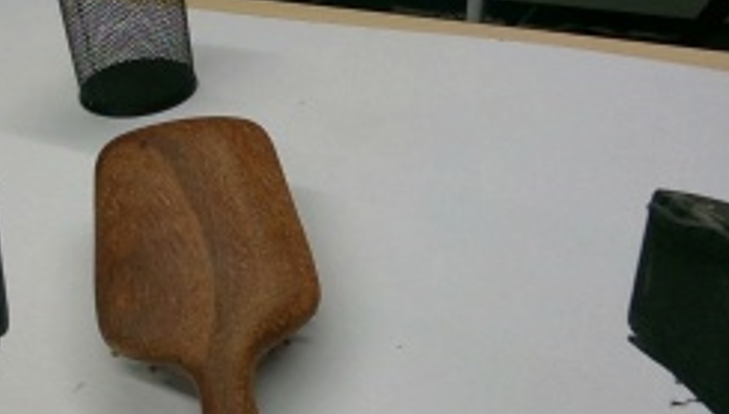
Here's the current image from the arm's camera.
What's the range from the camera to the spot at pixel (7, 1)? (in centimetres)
59.0 cm
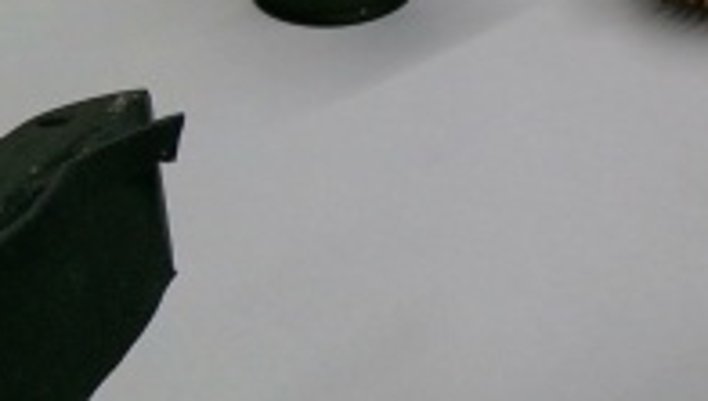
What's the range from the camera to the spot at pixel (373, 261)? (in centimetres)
26.3 cm
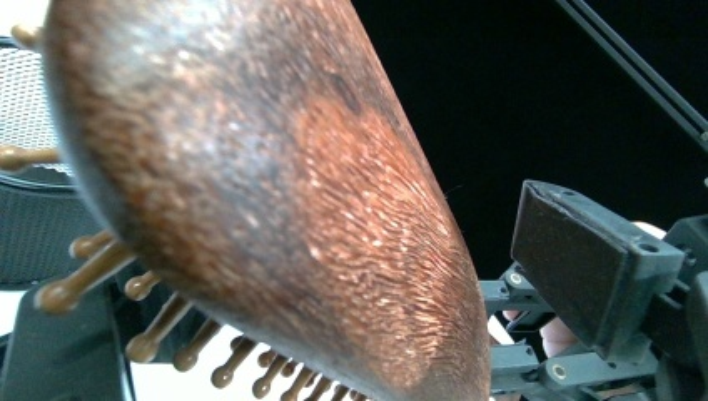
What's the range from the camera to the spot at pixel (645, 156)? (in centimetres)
96.8 cm
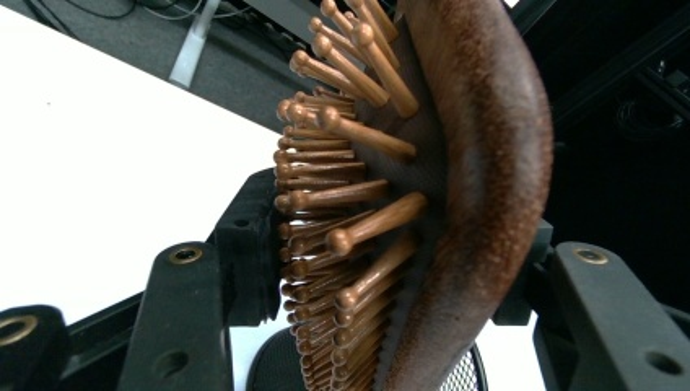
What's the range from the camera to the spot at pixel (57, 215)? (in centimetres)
18.8 cm
